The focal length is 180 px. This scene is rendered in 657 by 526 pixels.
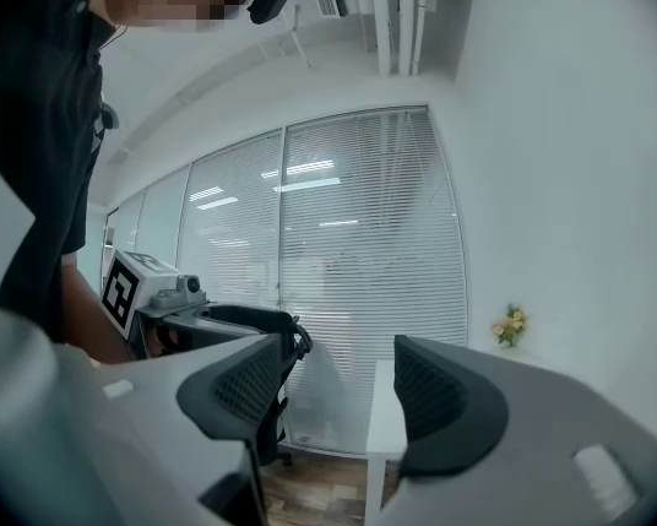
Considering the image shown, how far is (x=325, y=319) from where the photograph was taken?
107.0 cm

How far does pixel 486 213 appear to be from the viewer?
0.822 m

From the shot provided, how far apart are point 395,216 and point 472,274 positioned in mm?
536

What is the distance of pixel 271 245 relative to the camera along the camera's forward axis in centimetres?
117.4

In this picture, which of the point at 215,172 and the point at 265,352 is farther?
the point at 215,172

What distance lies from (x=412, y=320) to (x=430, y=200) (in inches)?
27.16

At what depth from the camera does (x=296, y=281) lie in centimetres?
112.8

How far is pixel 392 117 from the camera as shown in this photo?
102.5cm

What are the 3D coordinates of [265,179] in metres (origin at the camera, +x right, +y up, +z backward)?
(-0.464, 0.597, -1.233)

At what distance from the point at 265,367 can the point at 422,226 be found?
106.4 cm

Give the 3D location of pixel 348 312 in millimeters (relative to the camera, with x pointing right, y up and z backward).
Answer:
(113, -279, -1038)

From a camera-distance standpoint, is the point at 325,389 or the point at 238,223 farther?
the point at 238,223

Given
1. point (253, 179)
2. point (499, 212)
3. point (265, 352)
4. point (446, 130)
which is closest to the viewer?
point (265, 352)

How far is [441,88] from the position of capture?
906 millimetres

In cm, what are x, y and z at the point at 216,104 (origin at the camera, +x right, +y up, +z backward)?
(-129.9, 174.2, -149.3)

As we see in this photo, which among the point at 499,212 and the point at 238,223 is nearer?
the point at 499,212

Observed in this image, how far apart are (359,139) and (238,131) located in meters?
1.115

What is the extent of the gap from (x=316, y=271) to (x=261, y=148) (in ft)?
3.501

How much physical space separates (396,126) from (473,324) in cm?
131.7

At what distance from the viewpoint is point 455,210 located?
897 millimetres

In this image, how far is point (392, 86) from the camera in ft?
3.301

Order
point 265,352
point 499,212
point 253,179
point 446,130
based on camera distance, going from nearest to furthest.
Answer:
point 265,352, point 499,212, point 446,130, point 253,179

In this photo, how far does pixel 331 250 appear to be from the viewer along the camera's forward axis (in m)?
1.082
